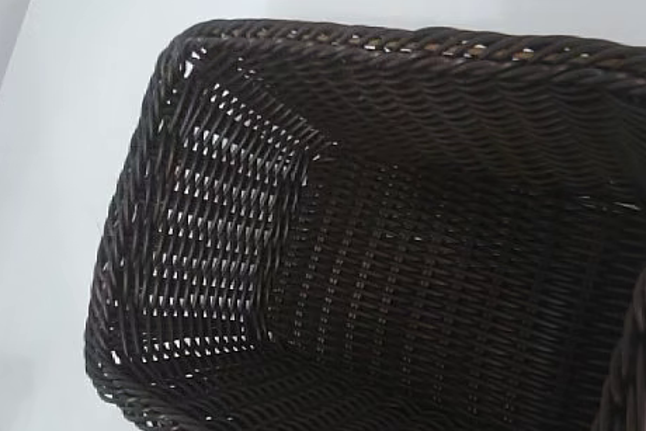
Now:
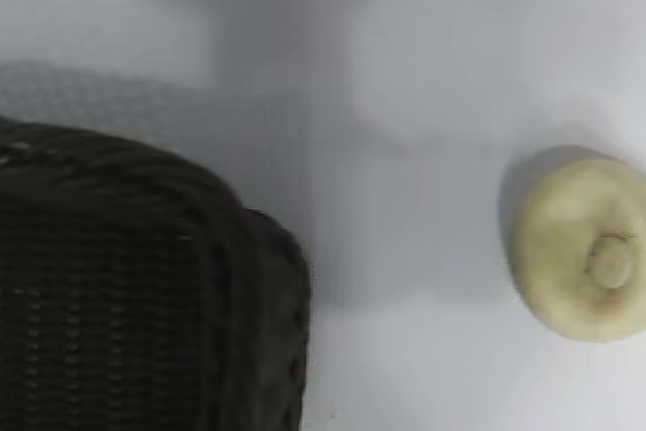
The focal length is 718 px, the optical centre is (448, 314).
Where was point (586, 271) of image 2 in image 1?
out of view
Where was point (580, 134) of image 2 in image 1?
out of view
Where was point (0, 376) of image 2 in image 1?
[381, 321]
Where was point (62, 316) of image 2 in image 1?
[444, 276]
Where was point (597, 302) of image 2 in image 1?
out of view
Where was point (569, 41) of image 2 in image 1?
out of view
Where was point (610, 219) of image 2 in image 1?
out of view
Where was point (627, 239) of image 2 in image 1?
out of view
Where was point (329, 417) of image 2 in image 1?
out of view
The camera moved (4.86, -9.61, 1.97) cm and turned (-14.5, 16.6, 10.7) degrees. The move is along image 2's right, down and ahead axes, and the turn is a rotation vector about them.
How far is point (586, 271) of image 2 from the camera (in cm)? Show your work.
In image 1: out of view, so can't triangulate
Depth ~ 23.6 cm
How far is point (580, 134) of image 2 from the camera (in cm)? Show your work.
In image 1: out of view, so can't triangulate
Depth ~ 25.6 cm
